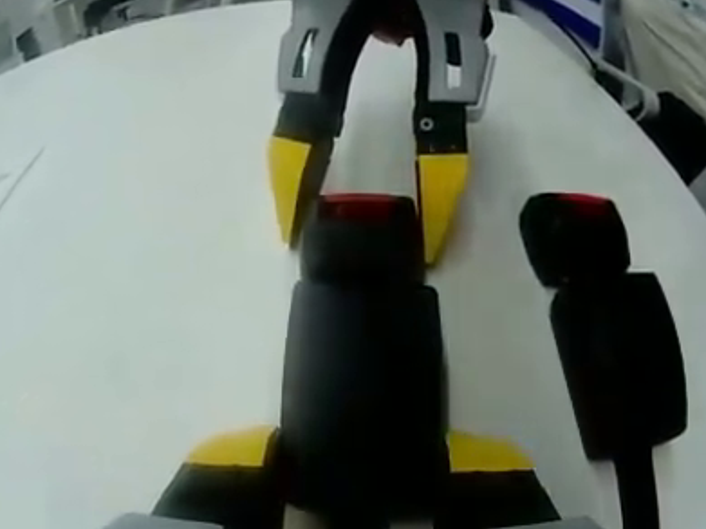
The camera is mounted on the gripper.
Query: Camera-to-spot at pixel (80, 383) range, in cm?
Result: 13.0 cm
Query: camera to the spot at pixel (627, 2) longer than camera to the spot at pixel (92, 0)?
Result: nope
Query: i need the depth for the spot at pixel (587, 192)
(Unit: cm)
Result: 21.2 cm
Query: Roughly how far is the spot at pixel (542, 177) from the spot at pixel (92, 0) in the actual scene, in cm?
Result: 541.1 cm
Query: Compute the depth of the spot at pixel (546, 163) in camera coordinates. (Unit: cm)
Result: 22.8 cm
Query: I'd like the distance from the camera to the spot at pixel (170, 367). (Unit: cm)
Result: 13.9 cm
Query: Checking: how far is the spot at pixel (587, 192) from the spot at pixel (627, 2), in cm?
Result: 88.7 cm
